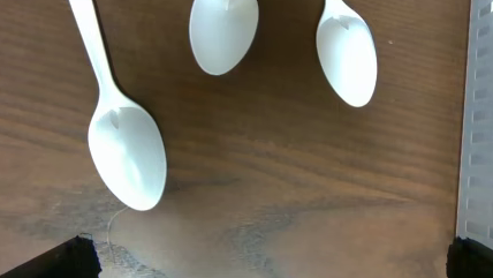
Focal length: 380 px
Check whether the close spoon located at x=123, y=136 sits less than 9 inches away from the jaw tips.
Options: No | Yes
Yes

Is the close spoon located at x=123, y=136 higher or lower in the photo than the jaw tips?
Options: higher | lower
higher

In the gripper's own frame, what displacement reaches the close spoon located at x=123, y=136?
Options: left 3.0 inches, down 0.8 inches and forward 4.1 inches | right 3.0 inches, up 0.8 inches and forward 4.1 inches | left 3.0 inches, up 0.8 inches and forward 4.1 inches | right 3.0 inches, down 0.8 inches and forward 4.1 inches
left 3.0 inches, down 0.8 inches and forward 4.1 inches

